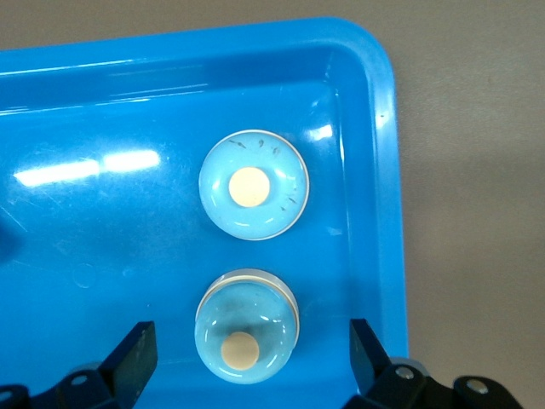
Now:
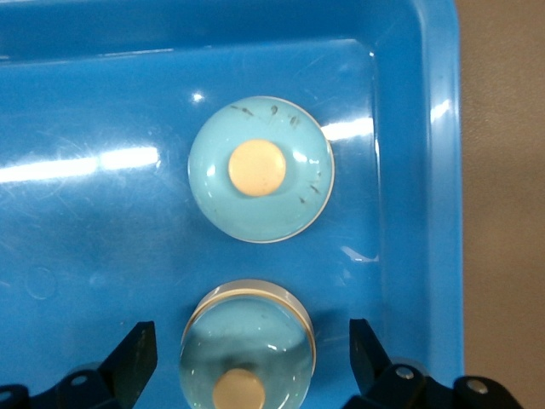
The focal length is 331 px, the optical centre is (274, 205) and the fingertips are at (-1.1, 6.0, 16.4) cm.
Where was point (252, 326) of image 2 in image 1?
[249, 302]
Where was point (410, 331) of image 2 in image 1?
[369, 299]
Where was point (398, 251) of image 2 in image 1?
[359, 240]
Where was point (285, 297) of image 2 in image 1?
[274, 281]
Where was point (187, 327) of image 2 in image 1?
[201, 304]
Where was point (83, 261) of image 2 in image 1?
[118, 257]
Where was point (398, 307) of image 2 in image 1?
[360, 282]
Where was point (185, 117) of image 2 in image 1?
[194, 143]
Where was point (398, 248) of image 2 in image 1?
[359, 237]
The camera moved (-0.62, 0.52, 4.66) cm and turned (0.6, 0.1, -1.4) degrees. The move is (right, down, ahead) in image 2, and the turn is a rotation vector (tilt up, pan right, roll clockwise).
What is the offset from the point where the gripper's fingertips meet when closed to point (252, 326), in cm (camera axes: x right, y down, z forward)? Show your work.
Same point in image 1: (249, 302)
Lens distortion: small
With the camera's turn undone = (249, 302) rotated by (-0.6, -0.1, 1.4) degrees = (246, 305)
Shift in y = 305 − 326 = -21 px
Pixels from centre = 305 − 205 = 100 px
Depth = (focal length × move down − pixels from centre × move ahead) ÷ shift = (331 × 0.52 − 100 × 4.66) ÷ (-21) = (172.12 − 466) ÷ (-21) = -293.88 ÷ (-21) = 14.0 cm
Right of the camera = (x − centre x) × depth ÷ focal length = (252 − 274) × 14.0 ÷ 331 = -0.9 cm
Down from the camera = (y − centre y) × depth ÷ focal length = (326 − 205) × 14.0 ÷ 331 = 5.1 cm
Offset = (right, down, depth) − fingertips = (-0.9, 5.1, 14.0) − (-1.1, 6.0, 16.4) = (0.2, -0.9, -2.4) cm
Would closing now pinch that exact spot? maybe
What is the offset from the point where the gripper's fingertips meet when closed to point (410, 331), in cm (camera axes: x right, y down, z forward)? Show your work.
Same point in image 1: (369, 299)
Lens distortion: small
With the camera's turn undone = (369, 299) rotated by (-0.6, -0.1, 1.4) degrees = (366, 305)
Shift in x = 366 − 410 = -44 px
Pixels from centre = 366 − 274 = 92 px
Depth = (focal length × move right − pixels from centre × move ahead) ÷ shift = (331 × (-0.62) − 92 × 4.66) ÷ (-44) = (-205.22 − 428.72) ÷ (-44) = -633.94 ÷ (-44) = 14.4 cm
Right of the camera = (x − centre x) × depth ÷ focal length = (410 − 274) × 14.4 ÷ 331 = 5.9 cm
Down from the camera = (y − centre y) × depth ÷ focal length = (331 − 205) × 14.4 ÷ 331 = 5.5 cm
Offset = (right, down, depth) − fingertips = (5.9, 5.5, 14.4) − (-1.1, 6.0, 16.4) = (7.0, -0.5, -2.0) cm
Would closing now pinch that exact spot? no
